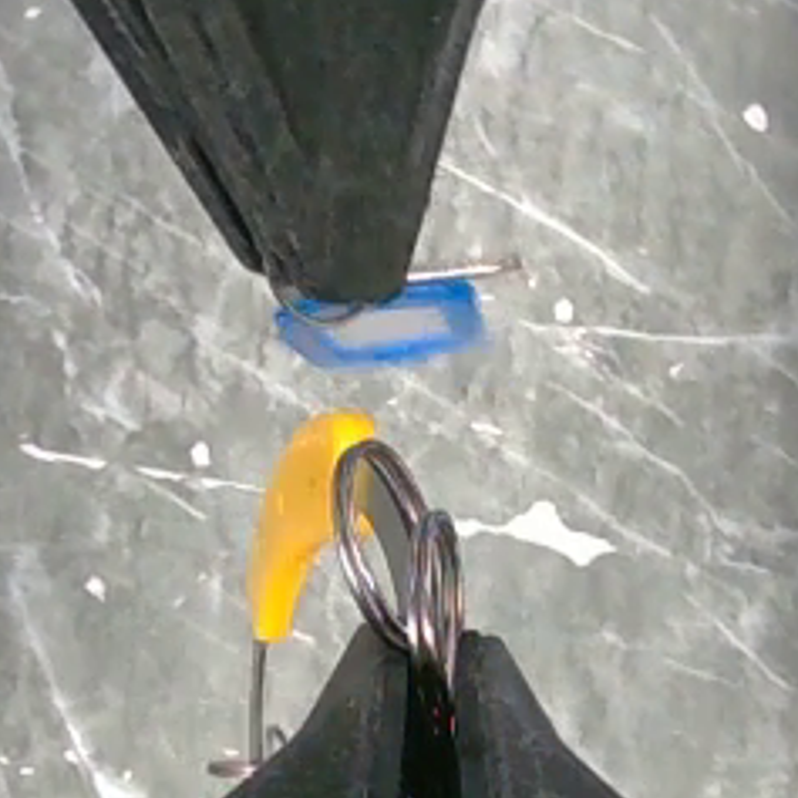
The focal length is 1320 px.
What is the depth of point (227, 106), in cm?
10.7
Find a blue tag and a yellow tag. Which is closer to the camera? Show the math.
Blue tag: at (436, 318), depth ≈ 14.2 cm
Yellow tag: at (294, 537), depth ≈ 20.2 cm
Comparison: 14.2 < 20.2
Answer: blue tag
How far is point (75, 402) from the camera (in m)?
0.474
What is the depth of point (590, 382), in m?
0.487
